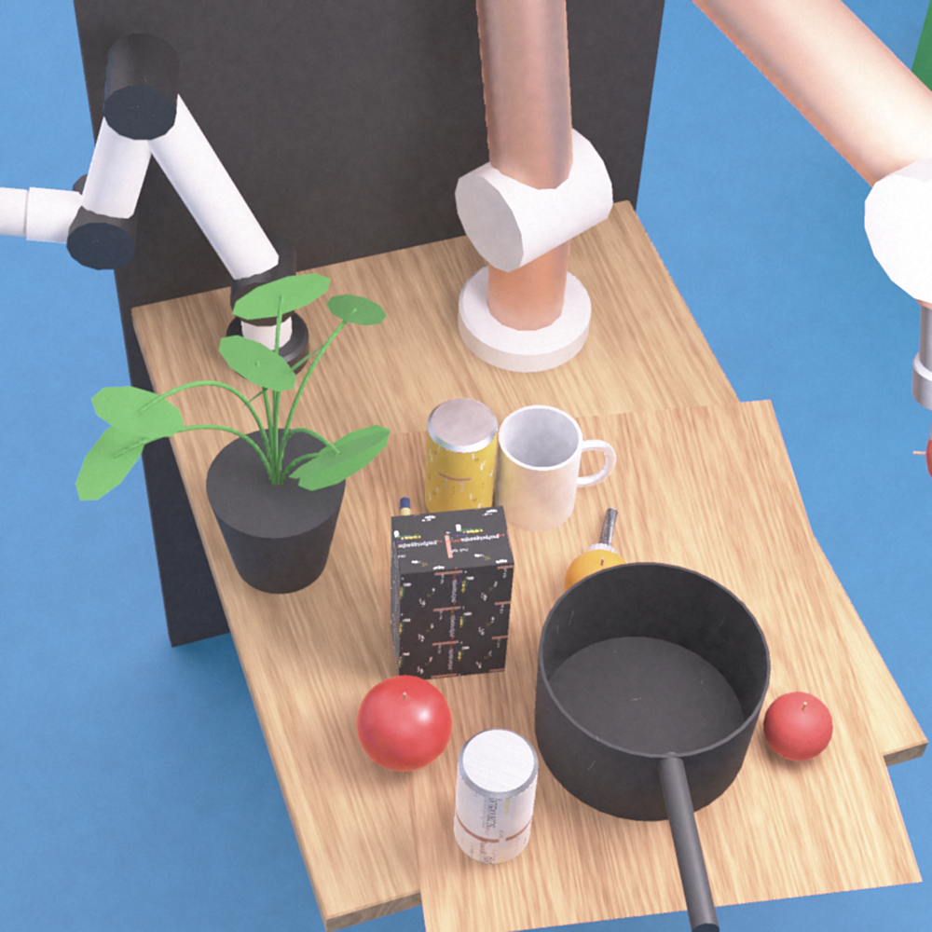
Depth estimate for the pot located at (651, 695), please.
5.9 feet
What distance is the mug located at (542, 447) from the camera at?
6.4 feet
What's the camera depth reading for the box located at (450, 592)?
5.6 feet
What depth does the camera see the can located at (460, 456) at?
6.0 feet
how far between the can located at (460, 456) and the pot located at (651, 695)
0.9 feet
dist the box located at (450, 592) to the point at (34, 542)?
3.7 feet
